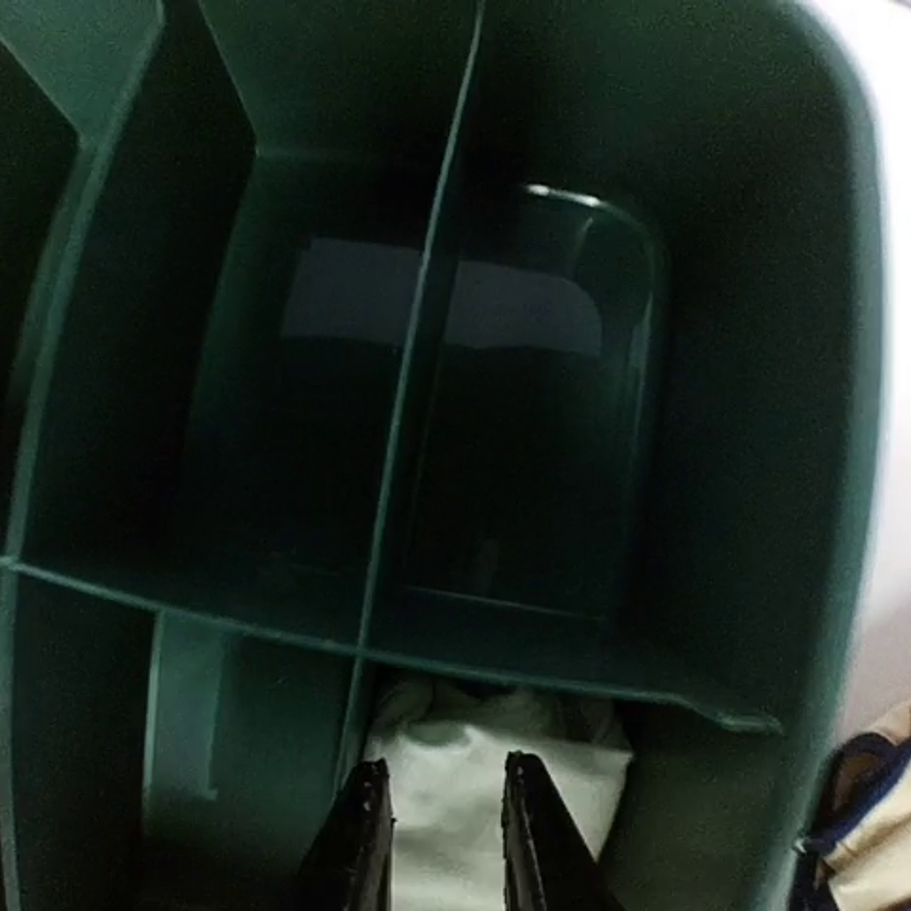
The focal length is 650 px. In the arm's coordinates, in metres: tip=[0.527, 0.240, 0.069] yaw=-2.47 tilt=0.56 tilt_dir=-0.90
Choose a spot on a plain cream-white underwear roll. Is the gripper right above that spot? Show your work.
Plain cream-white underwear roll: pixel (483, 760)
Going straight down, the gripper lands at: (445, 751)
Gap right in the picture ≈ 0.007 m
Gap up in the picture ≈ -0.002 m
Picture right, in the arm's axes = (cos(yaw), sin(yaw)) = (cos(-2.47), sin(-2.47)) = (-0.783, -0.622)
Picture up, in the arm's axes = (-sin(yaw), cos(yaw)) = (0.622, -0.783)
Move = gap right × picture right + gap up × picture up = 0.007 × (-0.783, -0.622) + (-0.002) × (0.622, -0.783) = (-0.007, -0.003) m
Target = tip + move = (0.527, 0.240) + (-0.007, -0.003) = (0.520, 0.237) m
Distance to move = √((-0.007)² + (-0.003)²) = 0.008 m
Lined up (within 0.02 m)? 0.008 < 0.02, so yes
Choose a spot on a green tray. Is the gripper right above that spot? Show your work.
Green tray: pixel (805, 285)
Going straight down, the gripper lands at: (445, 751)
Gap right in the picture ≈ 0.061 m
Gap up in the picture ≈ 0.080 m
Picture right, in the arm's axes = (cos(yaw), sin(yaw)) = (cos(-2.47), sin(-2.47)) = (-0.783, -0.622)
Picture up, in the arm's axes = (-sin(yaw), cos(yaw)) = (0.622, -0.783)
Move = gap right × picture right + gap up × picture up = 0.061 × (-0.783, -0.622) + 0.080 × (0.622, -0.783) = (0.002, -0.101) m
Target = tip + move = (0.527, 0.240) + (0.002, -0.101) = (0.529, 0.139) m
Distance to move = √(0.002² + (-0.101)²) = 0.101 m
Lined up (within 0.02 m)? 0.101 ≥ 0.02, so no
